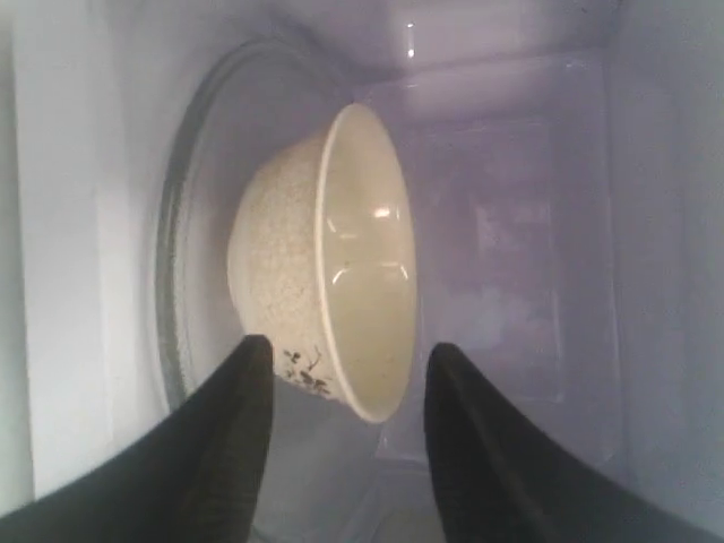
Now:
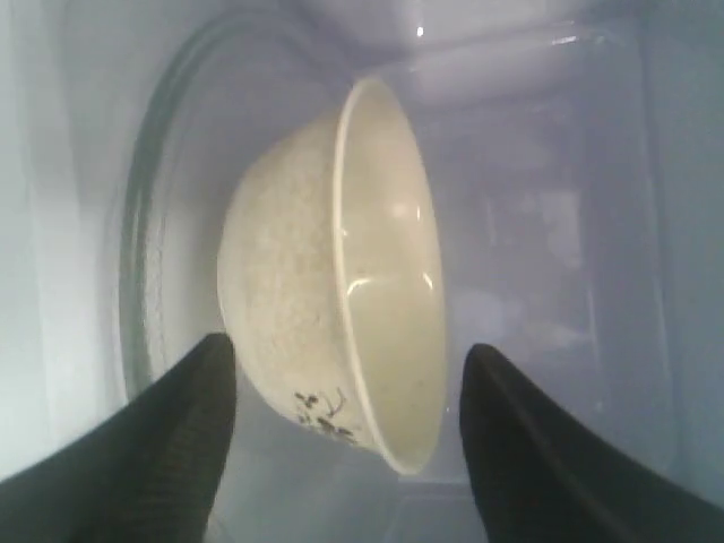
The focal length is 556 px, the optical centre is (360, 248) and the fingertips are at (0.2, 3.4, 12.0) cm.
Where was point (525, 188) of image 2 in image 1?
[507, 194]
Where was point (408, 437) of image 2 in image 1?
[376, 397]
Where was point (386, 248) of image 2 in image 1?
[369, 243]
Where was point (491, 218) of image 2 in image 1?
[478, 221]
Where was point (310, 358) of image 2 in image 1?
[296, 322]
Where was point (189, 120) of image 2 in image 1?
[213, 131]
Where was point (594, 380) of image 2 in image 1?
[556, 373]
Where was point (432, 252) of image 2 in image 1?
[408, 248]
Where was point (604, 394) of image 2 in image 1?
[564, 386]
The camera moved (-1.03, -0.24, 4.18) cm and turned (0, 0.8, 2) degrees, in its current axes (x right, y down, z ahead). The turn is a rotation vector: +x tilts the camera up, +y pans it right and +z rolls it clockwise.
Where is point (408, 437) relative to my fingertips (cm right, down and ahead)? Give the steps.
In image 1: (376, 397)
Lens distortion: small
Without the rotation = (376, 397) rotated by (0, -0.8, -2) degrees = (373, 396)
Shift in y = 396 − 437 = -41 px
Pixels from centre = 396 − 248 = 148 px
Depth = (focal length × move down − pixels from centre × move ahead) ÷ shift = (556 × (-0.24) − 148 × 4.18) ÷ (-41) = (-133.44 − 618.64) ÷ (-41) = -752.08 ÷ (-41) = 18.3 cm
Right of the camera = (x − centre x) × depth ÷ focal length = (408 − 360) × 18.3 ÷ 556 = 1.6 cm
Down from the camera = (y − centre y) × depth ÷ focal length = (437 − 248) × 18.3 ÷ 556 = 6.2 cm
From the fingertips = (right, down, depth) − fingertips = (1.6, 6.2, 18.3) − (0.2, 3.4, 12.0) = (1.4, 2.8, 6.3) cm
Between the fingers? no
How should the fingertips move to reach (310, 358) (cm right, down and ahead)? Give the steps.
In image 1: (296, 322)
Lens distortion: small
Without the rotation = (296, 322) rotated by (0, -0.8, -2) degrees = (291, 324)
Shift in y = 324 − 358 = -34 px
Pixels from centre = 324 − 248 = 76 px
Depth = (focal length × move down − pixels from centre × move ahead) ÷ shift = (556 × (-0.24) − 76 × 4.18) ÷ (-34) = (-133.44 − 317.68) ÷ (-34) = -451.12 ÷ (-34) = 13.3 cm
Right of the camera = (x − centre x) × depth ÷ focal length = (310 − 360) × 13.3 ÷ 556 = -1.2 cm
Down from the camera = (y − centre y) × depth ÷ focal length = (358 − 248) × 13.3 ÷ 556 = 2.6 cm
From the fingertips = (right, down, depth) − fingertips = (-1.2, 2.6, 13.3) − (0.2, 3.4, 12.0) = (-1.4, -0.8, 1.3) cm
Between the fingers? maybe
